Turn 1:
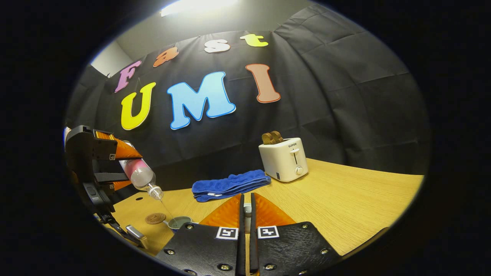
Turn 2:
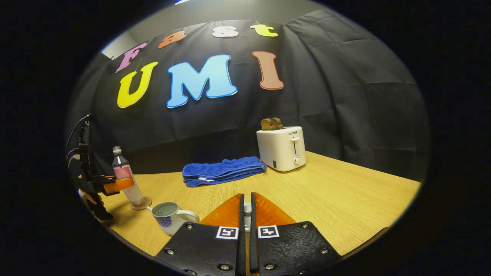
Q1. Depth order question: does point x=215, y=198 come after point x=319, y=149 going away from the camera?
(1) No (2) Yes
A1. (1)

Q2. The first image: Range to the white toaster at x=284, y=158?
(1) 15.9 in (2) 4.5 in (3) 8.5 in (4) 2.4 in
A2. (1)

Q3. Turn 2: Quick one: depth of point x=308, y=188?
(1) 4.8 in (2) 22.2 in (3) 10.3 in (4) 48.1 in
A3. (3)

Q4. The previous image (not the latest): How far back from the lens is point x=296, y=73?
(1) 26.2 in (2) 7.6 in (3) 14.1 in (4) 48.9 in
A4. (1)

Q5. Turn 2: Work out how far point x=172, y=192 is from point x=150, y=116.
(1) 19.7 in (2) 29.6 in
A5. (1)

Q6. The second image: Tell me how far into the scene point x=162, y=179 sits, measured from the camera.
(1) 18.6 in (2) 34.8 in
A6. (1)

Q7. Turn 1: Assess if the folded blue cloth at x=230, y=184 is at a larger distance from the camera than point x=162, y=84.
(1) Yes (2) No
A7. (2)

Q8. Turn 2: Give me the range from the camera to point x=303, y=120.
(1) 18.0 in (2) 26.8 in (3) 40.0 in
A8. (2)

